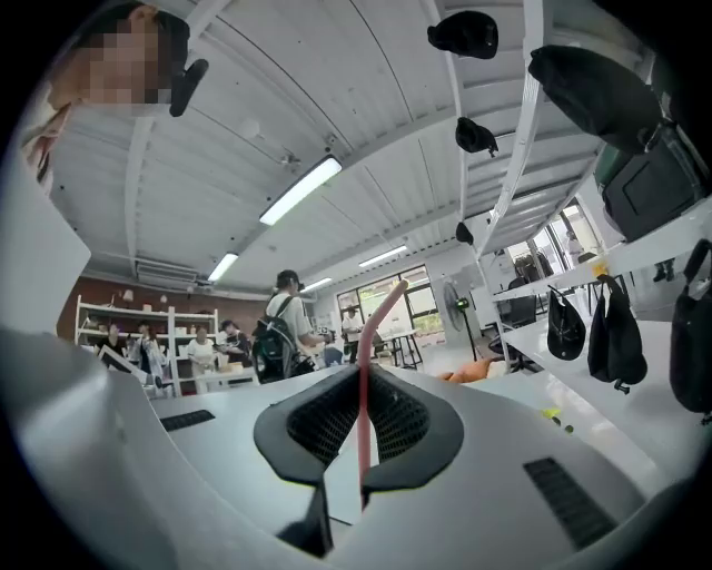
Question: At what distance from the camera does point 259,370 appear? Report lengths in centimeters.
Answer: 102.5 cm

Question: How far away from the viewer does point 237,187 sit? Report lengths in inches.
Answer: 65.1 in

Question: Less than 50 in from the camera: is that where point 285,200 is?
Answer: no

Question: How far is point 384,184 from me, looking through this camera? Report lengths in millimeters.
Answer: 2271 mm

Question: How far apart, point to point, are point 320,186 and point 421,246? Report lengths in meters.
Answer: 3.648 m

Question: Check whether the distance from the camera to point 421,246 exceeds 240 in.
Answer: no

